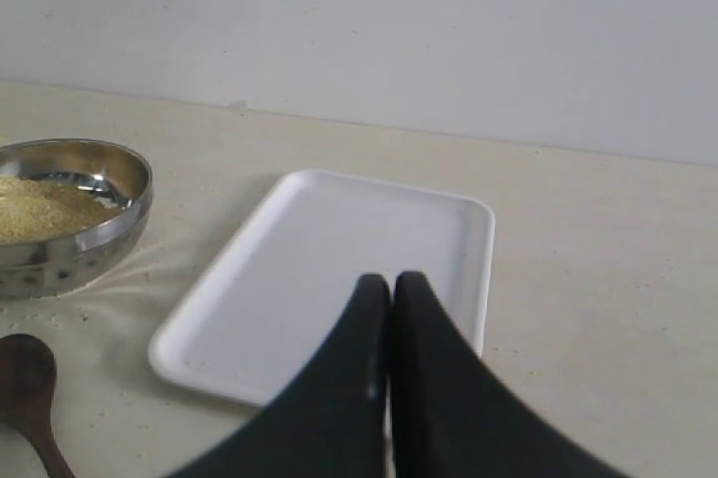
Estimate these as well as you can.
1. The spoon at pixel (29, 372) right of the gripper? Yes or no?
No
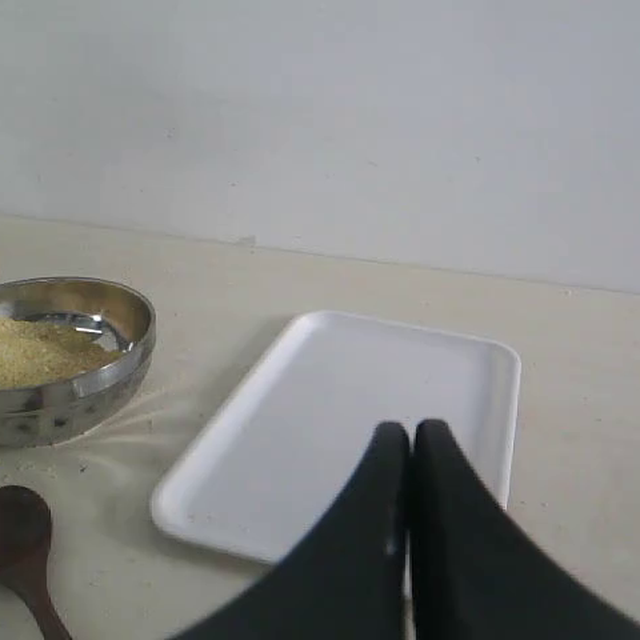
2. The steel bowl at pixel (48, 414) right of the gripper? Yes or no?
No
